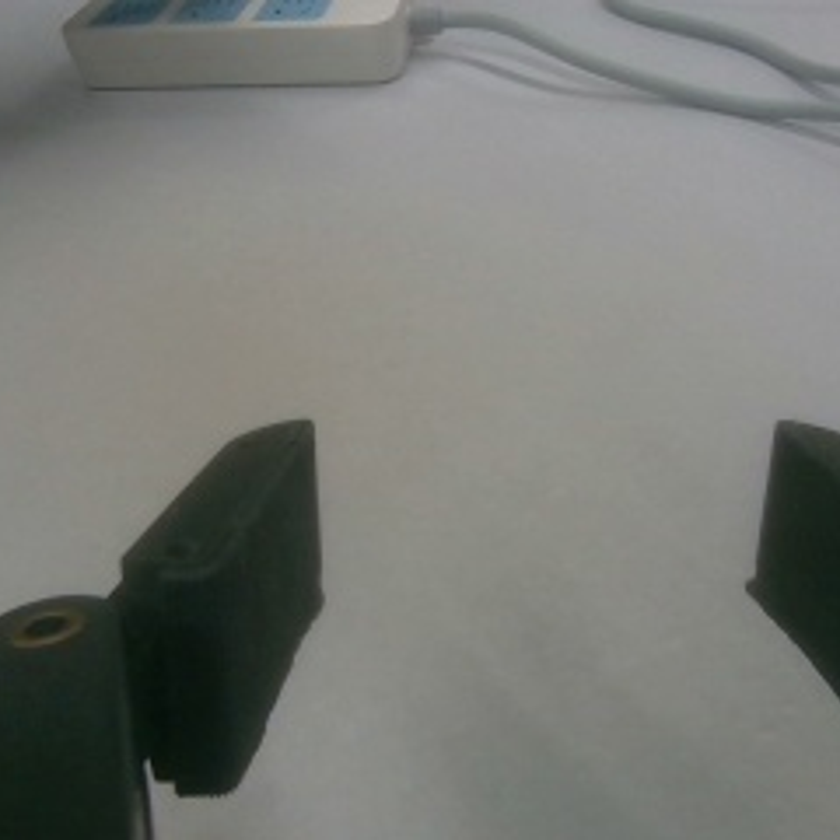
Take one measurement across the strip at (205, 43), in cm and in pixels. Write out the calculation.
Physical size ~ 16.1 cm
Edge pixels: (68, 43), (407, 43)
Size in pixels = 407 - 68 = 339 px
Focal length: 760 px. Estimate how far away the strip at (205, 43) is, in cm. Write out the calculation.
Depth = focal length * physical size / size in pixels = 760 * 16.1 / 339 = 36.1 cm
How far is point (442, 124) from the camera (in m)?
0.329
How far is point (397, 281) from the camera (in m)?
0.264
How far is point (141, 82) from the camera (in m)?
0.368
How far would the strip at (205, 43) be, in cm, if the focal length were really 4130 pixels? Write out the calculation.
Depth = focal length * physical size / size in pixels = 4130 * 16.1 / 339 = 196.1 cm
